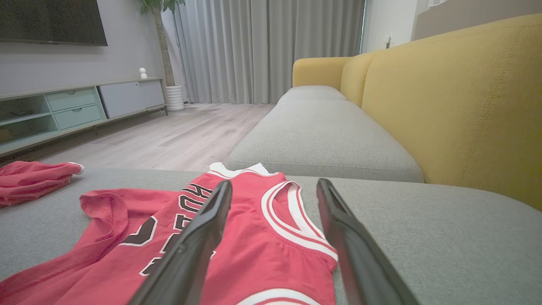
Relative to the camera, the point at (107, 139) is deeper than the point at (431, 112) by 1427mm.
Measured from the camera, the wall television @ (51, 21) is 1719mm away.
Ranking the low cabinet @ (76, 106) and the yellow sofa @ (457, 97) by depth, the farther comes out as the low cabinet.
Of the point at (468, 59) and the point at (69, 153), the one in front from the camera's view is the point at (468, 59).
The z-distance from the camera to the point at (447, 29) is 1021mm.
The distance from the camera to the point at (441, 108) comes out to 528mm.
